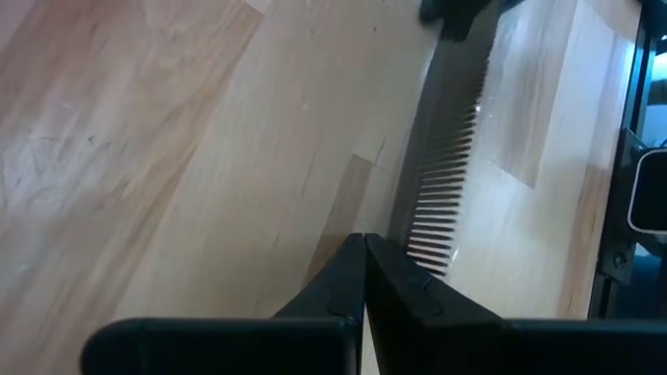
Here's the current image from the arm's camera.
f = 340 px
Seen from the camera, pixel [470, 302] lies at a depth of 6.3 cm.
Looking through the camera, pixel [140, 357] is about 3.5 cm away.
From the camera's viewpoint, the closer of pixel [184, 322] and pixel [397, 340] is pixel [184, 322].
